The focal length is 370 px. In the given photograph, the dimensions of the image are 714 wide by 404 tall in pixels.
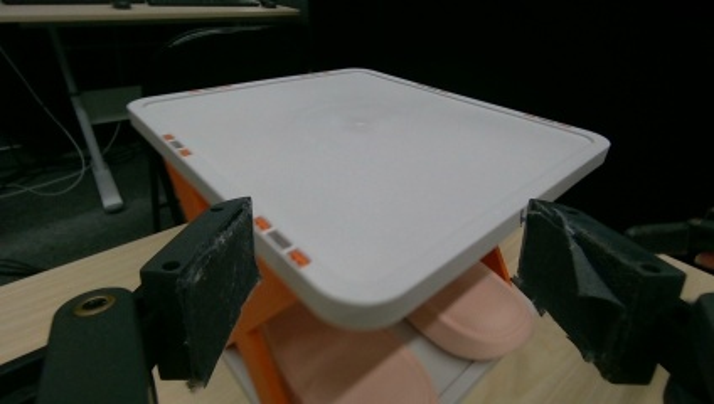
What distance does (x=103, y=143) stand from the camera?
1835 millimetres

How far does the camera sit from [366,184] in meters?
0.18

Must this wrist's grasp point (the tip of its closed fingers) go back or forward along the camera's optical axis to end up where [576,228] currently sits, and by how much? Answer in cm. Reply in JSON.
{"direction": "back", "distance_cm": 3.3}

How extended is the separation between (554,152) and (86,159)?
219.5 centimetres

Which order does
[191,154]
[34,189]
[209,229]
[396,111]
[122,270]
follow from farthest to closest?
1. [34,189]
2. [122,270]
3. [396,111]
4. [191,154]
5. [209,229]

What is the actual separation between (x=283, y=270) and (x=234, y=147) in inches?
4.13

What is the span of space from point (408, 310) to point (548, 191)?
10.6 centimetres

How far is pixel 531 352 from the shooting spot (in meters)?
0.30

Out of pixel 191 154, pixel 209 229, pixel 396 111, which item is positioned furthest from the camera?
pixel 396 111

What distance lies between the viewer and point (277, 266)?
137mm

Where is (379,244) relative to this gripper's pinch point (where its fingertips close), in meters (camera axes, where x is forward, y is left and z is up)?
(0.027, 0.001, -0.009)

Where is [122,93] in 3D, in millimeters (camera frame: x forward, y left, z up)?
(1626, 1054, 488)

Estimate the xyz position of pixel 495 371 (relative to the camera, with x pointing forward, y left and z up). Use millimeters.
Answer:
(287, -110, -134)

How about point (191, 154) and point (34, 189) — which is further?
point (34, 189)

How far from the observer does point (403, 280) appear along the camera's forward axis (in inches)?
4.82

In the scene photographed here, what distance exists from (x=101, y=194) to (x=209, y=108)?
1.67 meters

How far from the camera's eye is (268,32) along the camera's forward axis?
903 mm

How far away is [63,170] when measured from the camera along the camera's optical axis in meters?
1.80

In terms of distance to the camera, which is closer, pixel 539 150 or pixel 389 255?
pixel 389 255

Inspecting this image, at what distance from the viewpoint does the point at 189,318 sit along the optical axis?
6.6 centimetres

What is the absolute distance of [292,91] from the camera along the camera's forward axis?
0.32m

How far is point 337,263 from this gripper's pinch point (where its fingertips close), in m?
0.03

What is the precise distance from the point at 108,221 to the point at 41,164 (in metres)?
0.62

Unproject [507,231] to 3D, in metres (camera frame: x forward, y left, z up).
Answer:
(0.161, -0.066, -0.013)

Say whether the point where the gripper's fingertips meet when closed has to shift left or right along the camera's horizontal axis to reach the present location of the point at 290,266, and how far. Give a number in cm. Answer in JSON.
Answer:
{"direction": "left", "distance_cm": 3.3}

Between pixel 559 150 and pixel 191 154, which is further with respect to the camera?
pixel 559 150

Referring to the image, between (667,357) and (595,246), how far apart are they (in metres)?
0.02
